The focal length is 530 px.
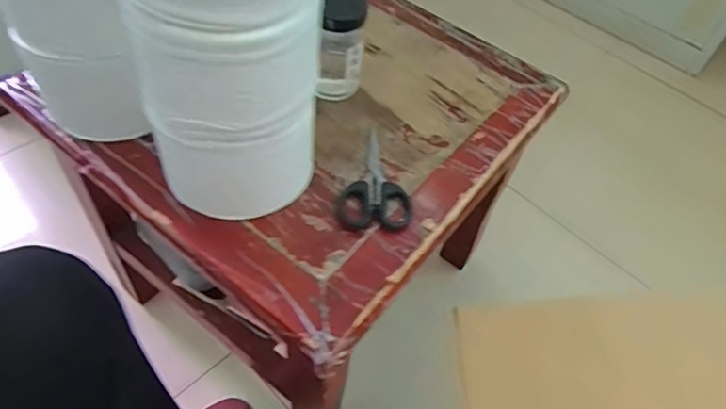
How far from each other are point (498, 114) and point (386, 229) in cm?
20.2

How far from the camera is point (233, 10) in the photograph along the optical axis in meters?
0.322

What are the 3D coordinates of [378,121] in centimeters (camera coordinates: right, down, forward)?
(1.6, -8.9, 55.8)

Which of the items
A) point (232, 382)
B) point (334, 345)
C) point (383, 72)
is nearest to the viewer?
point (334, 345)

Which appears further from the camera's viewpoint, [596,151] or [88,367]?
[596,151]

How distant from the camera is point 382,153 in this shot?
0.528 m

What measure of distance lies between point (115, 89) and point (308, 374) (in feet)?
1.517

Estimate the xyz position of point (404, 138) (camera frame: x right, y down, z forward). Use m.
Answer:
(0.043, -0.069, 0.547)

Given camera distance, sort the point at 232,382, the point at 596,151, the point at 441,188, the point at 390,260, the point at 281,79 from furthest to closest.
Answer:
the point at 596,151 → the point at 232,382 → the point at 441,188 → the point at 390,260 → the point at 281,79

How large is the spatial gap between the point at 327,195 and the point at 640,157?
0.646 metres

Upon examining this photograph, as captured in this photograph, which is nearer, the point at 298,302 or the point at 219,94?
the point at 219,94

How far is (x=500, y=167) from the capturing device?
537 mm

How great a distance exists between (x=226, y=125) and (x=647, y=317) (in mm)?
401

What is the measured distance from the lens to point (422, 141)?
546 millimetres

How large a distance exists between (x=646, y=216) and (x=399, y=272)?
0.657 meters

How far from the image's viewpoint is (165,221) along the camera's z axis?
18.16 inches

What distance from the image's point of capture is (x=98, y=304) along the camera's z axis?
0.410 metres

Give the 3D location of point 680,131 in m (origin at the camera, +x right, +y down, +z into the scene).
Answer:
(0.545, -0.125, 0.892)

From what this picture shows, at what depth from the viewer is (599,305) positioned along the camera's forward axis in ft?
1.594

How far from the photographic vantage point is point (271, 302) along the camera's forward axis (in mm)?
418

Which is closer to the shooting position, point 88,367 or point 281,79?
point 281,79

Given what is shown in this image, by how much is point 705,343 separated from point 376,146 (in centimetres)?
34.7

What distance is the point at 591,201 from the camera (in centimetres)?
91.2
